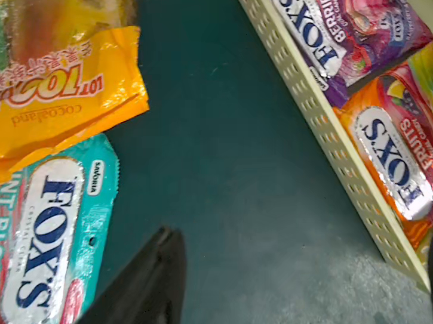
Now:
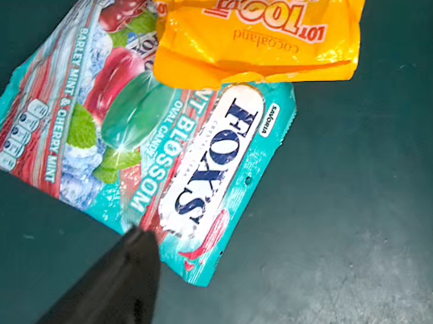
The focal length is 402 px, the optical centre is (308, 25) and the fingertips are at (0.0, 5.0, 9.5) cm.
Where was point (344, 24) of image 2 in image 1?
[120, 64]
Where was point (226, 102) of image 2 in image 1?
[38, 183]
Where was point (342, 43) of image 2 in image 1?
[123, 83]
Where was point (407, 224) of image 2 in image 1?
[263, 201]
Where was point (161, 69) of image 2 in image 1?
out of view
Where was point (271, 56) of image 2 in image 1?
[58, 125]
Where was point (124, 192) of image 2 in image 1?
out of view
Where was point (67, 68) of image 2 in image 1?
out of view
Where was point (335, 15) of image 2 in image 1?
[109, 60]
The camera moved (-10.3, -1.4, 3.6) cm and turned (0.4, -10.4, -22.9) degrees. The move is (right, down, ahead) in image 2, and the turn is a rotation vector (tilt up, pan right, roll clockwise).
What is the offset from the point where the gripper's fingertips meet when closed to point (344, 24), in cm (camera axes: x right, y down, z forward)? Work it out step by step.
Match in image 1: (120, 64)
Lens distortion: small
With the camera's turn undone = (120, 64) rotated by (-0.4, 10.4, 22.9) degrees = (200, 7)
Parallax in x = 200 − 344 = -144 px
Pixels from centre = 200 − 308 = -108 px
Depth = (focal length × move right − pixels from centre × move ahead) ÷ parallax = (402 × (-10.3) − (-108) × 3.6) ÷ (-144) = (-4140.6 − (-388.8)) ÷ (-144) = -3751.8 ÷ (-144) = 26.1 cm
Right of the camera = (x − centre x) × depth ÷ focal length = (344 − 308) × 26.1 ÷ 402 = 2.3 cm
Down from the camera = (y − centre y) × depth ÷ focal length = (24 − 25) × 26.1 ÷ 402 = -0.1 cm
From the fingertips = (right, down, depth) − fingertips = (2.3, -0.1, 26.1) − (0.0, 5.0, 9.5) = (2.3, -5.1, 16.6) cm
Would the fingertips close on that exact spot? no
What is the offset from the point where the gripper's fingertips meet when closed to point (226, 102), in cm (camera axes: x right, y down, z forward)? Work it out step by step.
Match in image 1: (38, 183)
Lens distortion: small
With the camera's turn undone = (38, 183) rotated by (-0.4, 10.4, 22.9) degrees = (97, 77)
Parallax in x = 97 − 226 = -129 px
Pixels from centre = 97 − 308 = -211 px
Depth = (focal length × move right − pixels from centre × move ahead) ÷ parallax = (402 × (-10.3) − (-211) × 3.6) ÷ (-129) = (-4140.6 − (-759.6)) ÷ (-129) = -3381 ÷ (-129) = 26.2 cm
Right of the camera ≈ -5.3 cm
Down from the camera ≈ 4.7 cm
From the fingertips = (right, down, depth) − fingertips = (-5.3, 4.7, 26.2) − (0.0, 5.0, 9.5) = (-5.3, -0.3, 16.7) cm
Would the fingertips close on that exact spot? no
